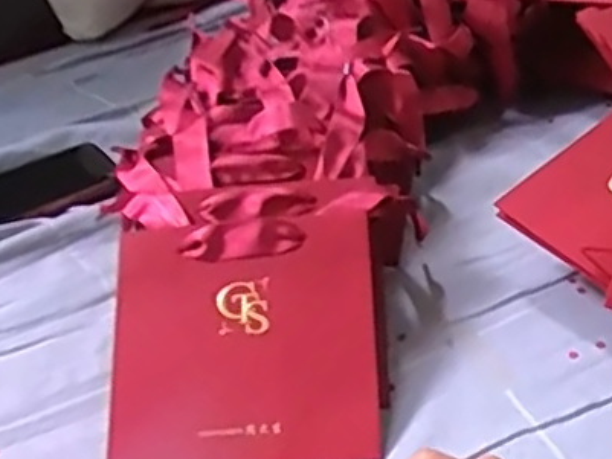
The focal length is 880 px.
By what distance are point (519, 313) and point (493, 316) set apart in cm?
1.5

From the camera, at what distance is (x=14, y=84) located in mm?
861

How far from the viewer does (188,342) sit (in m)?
0.48

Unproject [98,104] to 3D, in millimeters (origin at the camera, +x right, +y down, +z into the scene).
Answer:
(-176, -106, 794)

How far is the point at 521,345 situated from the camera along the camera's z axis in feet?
1.59

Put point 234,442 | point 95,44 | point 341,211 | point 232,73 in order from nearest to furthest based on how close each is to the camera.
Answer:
point 234,442 → point 341,211 → point 232,73 → point 95,44

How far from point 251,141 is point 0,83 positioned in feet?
1.36

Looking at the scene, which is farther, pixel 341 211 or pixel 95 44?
pixel 95 44

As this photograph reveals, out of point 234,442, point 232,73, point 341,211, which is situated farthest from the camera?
point 232,73

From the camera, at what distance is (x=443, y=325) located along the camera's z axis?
0.51 metres

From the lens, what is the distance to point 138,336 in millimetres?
491

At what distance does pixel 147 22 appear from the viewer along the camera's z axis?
3.207 feet

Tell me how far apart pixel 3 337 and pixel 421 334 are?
0.26 metres

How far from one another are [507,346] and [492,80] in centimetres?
27.5

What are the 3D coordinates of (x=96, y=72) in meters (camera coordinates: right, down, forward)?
(-0.196, -0.149, 0.883)

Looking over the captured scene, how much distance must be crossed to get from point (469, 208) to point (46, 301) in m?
0.28

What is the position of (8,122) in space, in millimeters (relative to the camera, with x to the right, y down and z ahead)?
(-252, -90, 800)

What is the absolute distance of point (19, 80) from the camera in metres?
0.87

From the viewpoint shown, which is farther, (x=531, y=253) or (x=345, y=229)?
(x=531, y=253)

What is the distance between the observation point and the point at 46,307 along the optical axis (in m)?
0.58

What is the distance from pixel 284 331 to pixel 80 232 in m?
0.22

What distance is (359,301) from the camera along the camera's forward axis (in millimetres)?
463

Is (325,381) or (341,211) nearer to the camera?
(325,381)
